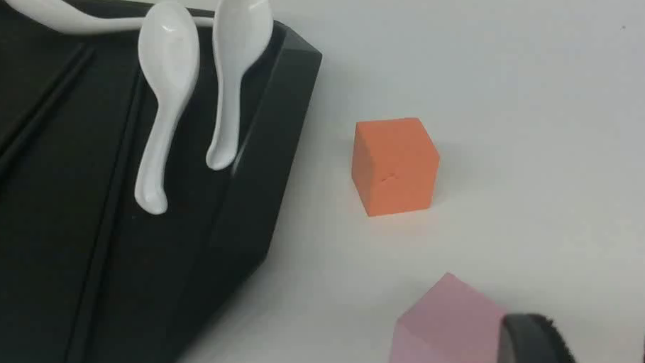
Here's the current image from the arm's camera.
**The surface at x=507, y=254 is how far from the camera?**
Roughly 32.0 centimetres

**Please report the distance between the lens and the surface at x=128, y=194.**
Roughly 33.7 centimetres

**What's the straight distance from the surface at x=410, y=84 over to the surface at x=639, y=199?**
Roughly 16.7 centimetres

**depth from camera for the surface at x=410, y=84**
Roughly 44.8 centimetres

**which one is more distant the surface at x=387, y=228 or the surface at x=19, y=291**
The surface at x=387, y=228

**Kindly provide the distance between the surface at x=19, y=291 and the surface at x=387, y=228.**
Roughly 17.7 centimetres

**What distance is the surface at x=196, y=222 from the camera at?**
Roughly 32.5 centimetres

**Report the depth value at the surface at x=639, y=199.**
Roughly 35.5 centimetres

